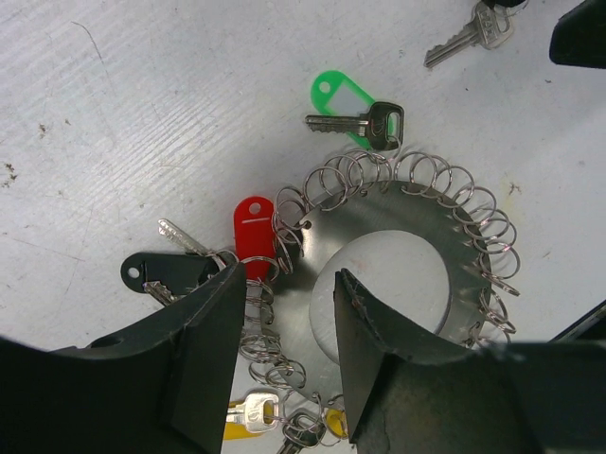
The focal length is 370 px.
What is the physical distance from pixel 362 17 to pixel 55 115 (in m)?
0.15

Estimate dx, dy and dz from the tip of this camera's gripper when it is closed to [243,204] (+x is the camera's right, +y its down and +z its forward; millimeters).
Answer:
(-23, -30, 35)

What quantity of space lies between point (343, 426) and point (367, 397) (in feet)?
0.57

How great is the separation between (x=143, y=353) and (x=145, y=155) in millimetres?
138

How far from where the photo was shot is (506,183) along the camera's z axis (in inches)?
8.42

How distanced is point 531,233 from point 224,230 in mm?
182

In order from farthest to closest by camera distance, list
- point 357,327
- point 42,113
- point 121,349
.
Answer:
point 42,113
point 357,327
point 121,349

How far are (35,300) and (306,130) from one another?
161mm

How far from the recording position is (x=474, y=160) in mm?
208

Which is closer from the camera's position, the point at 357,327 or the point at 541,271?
the point at 357,327

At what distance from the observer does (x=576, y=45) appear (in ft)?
0.39

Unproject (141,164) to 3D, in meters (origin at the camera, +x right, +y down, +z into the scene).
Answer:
(-0.077, -0.033, 0.180)

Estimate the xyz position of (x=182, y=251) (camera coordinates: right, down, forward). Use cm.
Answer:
(-6.1, 1.0, 19.1)

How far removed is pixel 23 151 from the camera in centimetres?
17.0

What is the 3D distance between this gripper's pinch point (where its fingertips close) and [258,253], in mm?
46

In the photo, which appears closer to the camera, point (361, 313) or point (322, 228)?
point (361, 313)

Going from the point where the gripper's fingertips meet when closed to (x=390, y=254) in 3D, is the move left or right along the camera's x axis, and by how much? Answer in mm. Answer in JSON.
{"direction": "right", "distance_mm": 56}

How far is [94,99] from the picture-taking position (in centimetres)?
17.1

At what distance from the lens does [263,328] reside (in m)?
0.20

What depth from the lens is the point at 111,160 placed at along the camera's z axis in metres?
0.18

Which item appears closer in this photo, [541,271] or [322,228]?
[322,228]

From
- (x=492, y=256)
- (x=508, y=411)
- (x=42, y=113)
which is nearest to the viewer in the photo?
(x=508, y=411)

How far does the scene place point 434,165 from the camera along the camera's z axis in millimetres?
194

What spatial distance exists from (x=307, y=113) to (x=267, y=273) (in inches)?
3.35

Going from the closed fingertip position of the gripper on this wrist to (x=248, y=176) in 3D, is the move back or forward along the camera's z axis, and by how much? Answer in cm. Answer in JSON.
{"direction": "forward", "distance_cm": 4.0}

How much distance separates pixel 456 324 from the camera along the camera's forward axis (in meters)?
0.23

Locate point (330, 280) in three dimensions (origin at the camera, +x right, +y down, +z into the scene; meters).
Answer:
(0.017, 0.027, 0.207)
